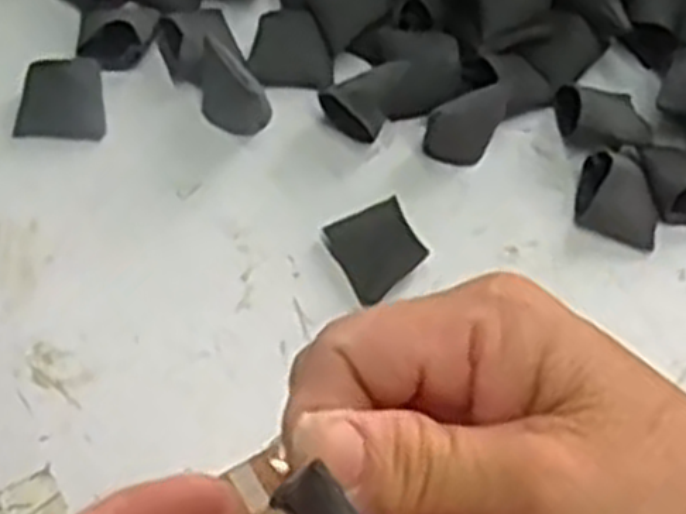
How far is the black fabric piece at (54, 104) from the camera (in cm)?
53.3
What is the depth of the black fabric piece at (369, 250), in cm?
49.4
